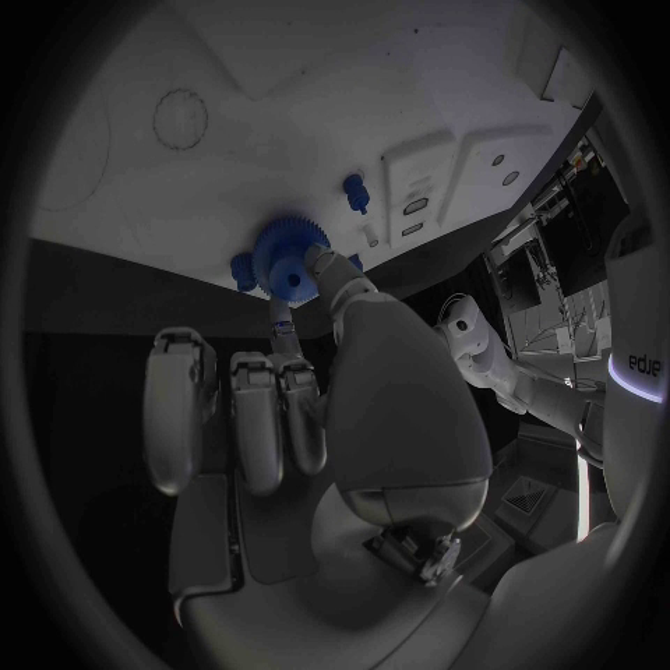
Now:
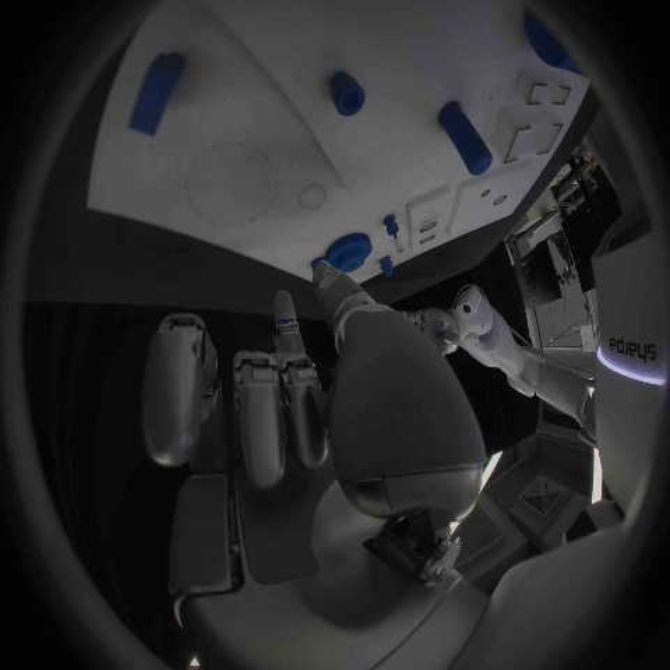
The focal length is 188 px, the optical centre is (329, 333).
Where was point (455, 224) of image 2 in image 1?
[451, 208]
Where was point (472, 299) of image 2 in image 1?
[468, 313]
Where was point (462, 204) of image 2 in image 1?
[466, 173]
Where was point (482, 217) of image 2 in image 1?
[482, 203]
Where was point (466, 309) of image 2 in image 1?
[461, 325]
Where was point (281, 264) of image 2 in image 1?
[184, 267]
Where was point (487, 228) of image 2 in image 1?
[481, 223]
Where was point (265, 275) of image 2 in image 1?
[170, 285]
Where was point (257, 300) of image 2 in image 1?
[178, 320]
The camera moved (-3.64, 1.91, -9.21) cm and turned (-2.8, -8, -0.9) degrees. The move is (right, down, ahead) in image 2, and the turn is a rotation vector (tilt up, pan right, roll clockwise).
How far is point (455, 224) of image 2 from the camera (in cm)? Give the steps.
Same point in image 1: (451, 208)
Lens distortion: too large to triangulate
Depth by eye ≈ 23.0 cm
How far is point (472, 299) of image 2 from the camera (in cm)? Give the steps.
Same point in image 1: (468, 313)
Lens distortion: too large to triangulate
Depth by eye ≈ 30.8 cm
